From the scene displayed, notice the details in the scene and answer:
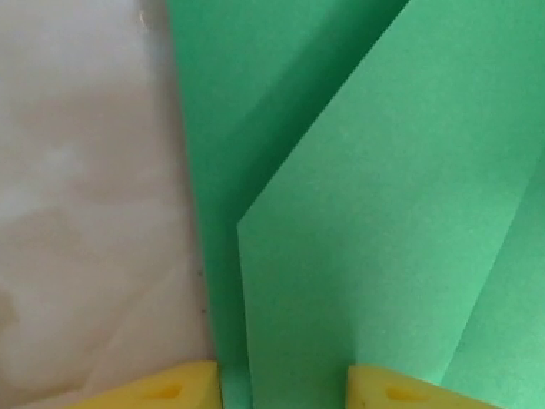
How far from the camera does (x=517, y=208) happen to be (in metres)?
0.11

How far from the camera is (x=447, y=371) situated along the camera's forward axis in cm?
11.7

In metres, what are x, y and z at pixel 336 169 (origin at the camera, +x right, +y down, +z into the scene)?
(0.010, -0.006, 0.090)

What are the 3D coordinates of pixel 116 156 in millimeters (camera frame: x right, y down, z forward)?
(-21, -7, 77)

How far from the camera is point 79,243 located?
7.9 cm

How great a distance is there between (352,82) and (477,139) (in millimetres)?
28

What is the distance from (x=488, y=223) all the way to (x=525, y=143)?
0.055 feet

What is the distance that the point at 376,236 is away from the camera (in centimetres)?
9.7

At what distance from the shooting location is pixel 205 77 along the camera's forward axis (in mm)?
78

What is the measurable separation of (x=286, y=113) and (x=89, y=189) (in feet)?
0.10

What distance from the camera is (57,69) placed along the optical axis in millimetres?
70

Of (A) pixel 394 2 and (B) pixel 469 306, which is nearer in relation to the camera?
(A) pixel 394 2

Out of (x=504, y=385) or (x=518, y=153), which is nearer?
(x=518, y=153)

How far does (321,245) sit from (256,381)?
0.085 feet

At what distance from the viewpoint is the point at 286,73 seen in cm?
8.2

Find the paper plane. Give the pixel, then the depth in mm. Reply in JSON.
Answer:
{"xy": [434, 152], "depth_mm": 97}

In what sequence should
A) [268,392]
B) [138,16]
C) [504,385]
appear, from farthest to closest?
1. [504,385]
2. [268,392]
3. [138,16]

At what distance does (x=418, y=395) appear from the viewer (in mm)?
79
